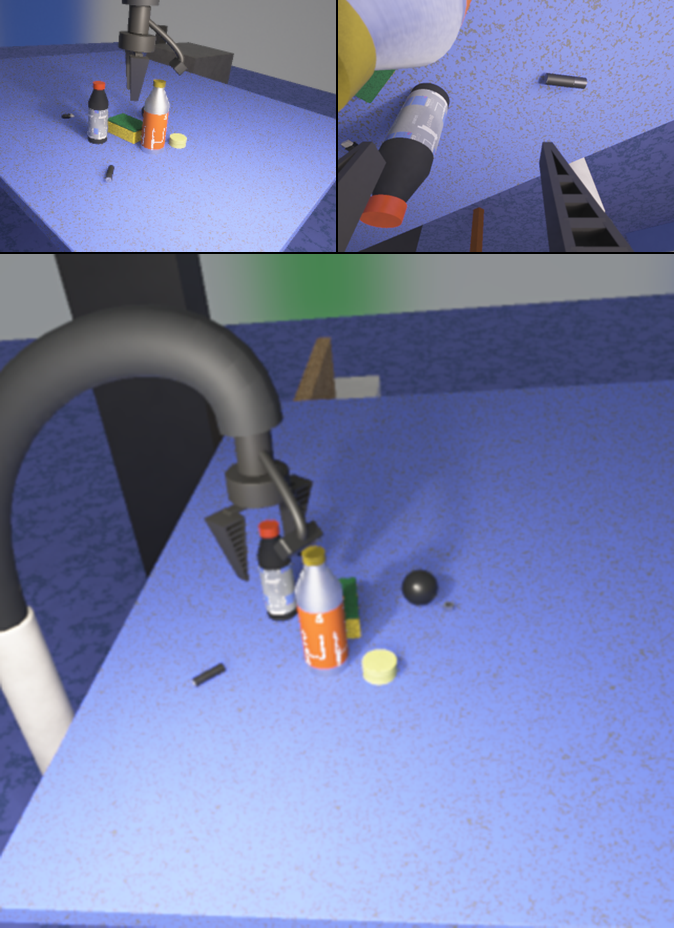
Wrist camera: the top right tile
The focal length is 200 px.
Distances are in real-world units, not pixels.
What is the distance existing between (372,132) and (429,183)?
0.503 feet

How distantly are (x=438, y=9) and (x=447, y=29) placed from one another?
10 millimetres

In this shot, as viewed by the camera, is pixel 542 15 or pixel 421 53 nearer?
pixel 421 53

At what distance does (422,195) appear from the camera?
17.46 inches

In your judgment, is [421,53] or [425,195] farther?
[425,195]

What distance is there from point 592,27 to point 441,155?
0.954 ft

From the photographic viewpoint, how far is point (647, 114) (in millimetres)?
300

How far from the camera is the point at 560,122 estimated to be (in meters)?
0.306

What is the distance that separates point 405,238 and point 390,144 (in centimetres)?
141.2

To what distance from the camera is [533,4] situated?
0.198 m

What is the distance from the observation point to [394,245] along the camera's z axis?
1.216 meters

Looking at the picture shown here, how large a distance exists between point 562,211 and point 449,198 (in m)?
0.430

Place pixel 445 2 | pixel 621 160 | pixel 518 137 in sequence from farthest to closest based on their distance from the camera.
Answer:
pixel 621 160
pixel 518 137
pixel 445 2

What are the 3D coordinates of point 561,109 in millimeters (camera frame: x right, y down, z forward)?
(78, -23, 289)

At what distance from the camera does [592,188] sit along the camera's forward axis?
50.2 centimetres

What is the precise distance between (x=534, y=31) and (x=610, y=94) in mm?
138

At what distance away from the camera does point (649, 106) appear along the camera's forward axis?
290mm

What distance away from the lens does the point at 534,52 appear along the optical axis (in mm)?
231

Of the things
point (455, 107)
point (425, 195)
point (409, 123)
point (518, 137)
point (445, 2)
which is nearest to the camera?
point (445, 2)

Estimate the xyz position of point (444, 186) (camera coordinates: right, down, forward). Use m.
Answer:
(-0.126, 0.124, 0.418)

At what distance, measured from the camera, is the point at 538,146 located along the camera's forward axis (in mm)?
344

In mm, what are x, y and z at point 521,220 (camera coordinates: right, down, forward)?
(174, 1062, 2288)
